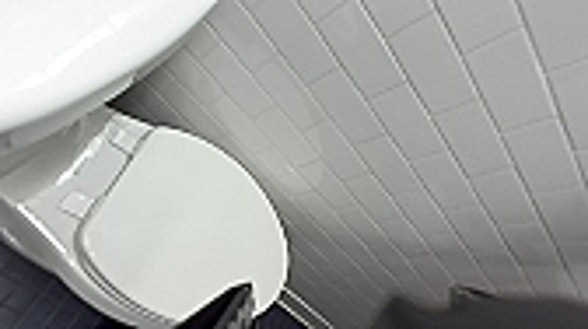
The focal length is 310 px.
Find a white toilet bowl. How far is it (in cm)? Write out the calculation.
Location: (138, 215)
Opposite edges: (91, 303), (207, 145)
Apparent span = sqrt((207 - 91)^2 + (303 - 145)^2) = 196 px
Real span: about 36.0 cm
Depth = focal length * real span / apparent span = 310 * 36.0 / 196 = 56.9 cm
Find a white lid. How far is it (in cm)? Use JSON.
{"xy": [183, 236], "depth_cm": 61.6}
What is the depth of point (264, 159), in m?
0.702
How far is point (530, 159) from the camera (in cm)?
47.4
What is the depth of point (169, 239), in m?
0.595
